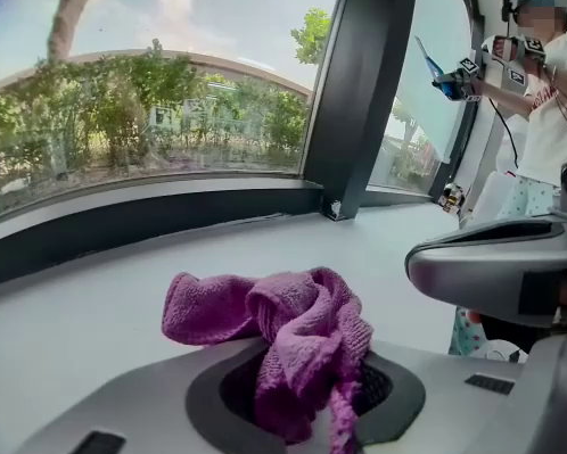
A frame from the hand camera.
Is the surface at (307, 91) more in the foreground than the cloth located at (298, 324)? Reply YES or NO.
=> NO
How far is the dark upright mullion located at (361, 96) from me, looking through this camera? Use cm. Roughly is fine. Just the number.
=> 23
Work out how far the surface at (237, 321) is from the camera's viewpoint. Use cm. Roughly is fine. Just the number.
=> 8
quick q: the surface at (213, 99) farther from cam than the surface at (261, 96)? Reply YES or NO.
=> NO
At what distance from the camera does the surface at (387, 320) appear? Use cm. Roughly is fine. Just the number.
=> 14
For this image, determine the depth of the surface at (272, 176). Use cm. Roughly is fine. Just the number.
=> 33
